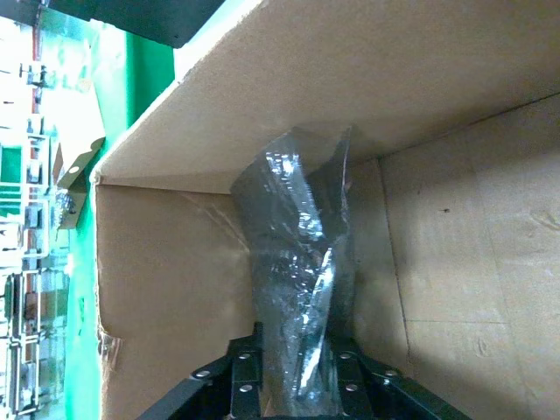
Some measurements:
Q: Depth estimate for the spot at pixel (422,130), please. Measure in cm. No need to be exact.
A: About 20 cm
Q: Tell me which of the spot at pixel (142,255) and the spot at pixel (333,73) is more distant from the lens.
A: The spot at pixel (142,255)
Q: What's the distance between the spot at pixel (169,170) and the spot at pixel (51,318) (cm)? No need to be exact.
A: About 598 cm
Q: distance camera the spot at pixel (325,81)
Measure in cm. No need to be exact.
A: About 14 cm
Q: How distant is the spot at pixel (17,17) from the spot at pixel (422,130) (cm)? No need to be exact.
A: About 843 cm
